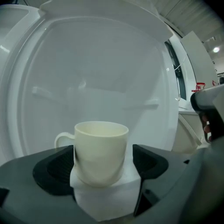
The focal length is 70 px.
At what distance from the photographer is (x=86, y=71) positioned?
0.643 ft

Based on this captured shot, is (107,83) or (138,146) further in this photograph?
(107,83)

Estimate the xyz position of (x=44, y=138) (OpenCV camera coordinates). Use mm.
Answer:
(-263, 108, 173)

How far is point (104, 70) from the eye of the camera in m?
0.200

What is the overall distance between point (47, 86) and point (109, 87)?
0.233 meters

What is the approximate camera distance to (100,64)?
193 millimetres

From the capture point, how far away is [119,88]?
21.8 centimetres

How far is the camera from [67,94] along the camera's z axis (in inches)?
7.68

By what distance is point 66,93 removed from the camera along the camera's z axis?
0.636ft

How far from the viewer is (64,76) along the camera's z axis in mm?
185

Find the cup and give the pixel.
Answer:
(100,150)

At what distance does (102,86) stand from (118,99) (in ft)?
0.227

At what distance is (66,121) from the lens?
0.639ft

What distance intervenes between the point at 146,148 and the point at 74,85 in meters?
0.255

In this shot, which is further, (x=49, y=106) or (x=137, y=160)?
(x=49, y=106)

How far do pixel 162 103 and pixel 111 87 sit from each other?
0.158 m

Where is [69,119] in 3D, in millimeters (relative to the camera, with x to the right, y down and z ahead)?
(-143, 25, 198)

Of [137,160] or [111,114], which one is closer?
[137,160]
